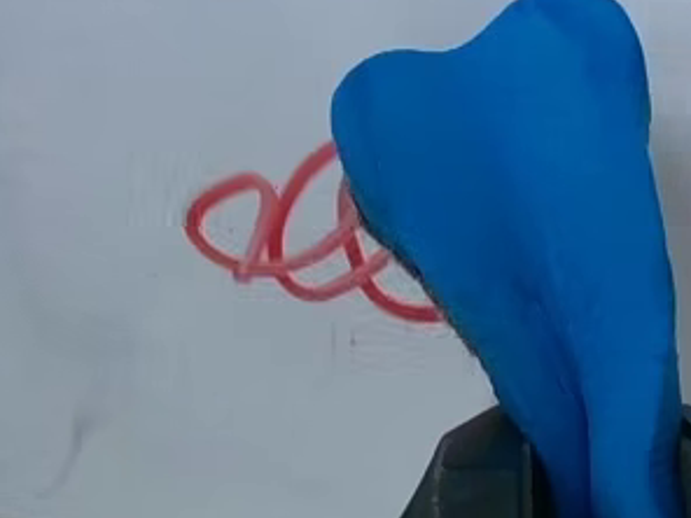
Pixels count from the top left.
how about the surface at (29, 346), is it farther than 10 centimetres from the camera yes
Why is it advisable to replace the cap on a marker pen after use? Replacing the cap helps to prevent the ink in the tip from drying out.
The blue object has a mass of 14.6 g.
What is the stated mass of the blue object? The stated mass of the blue object is 14.6 g.
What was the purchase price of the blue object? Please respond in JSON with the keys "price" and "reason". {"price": null, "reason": "The price cannot be determined from the photo."}
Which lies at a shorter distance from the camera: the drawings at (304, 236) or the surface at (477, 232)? surface at (477, 232)
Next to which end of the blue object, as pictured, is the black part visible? The lower end
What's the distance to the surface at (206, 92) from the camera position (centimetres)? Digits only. 14.9
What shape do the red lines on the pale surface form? Overlapping loops
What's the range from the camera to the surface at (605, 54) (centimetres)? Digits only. 9.9
